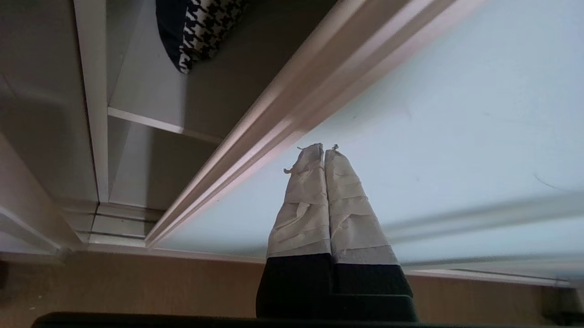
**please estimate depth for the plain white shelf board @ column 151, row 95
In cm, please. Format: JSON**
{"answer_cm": 35.6}

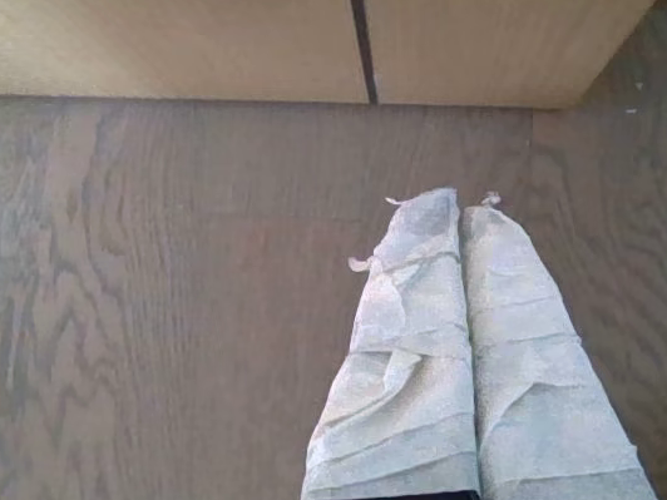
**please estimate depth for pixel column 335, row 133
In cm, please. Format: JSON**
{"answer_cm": 65.9}

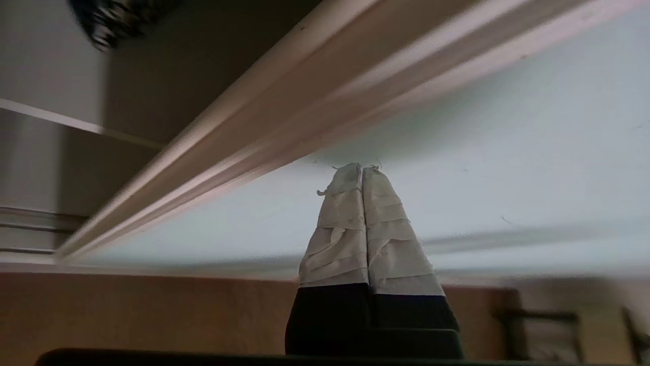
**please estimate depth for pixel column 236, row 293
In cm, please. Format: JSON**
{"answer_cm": 89.6}

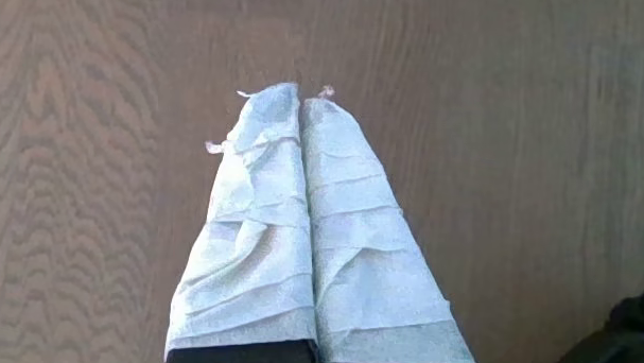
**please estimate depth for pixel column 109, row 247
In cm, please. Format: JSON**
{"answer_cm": 62.7}

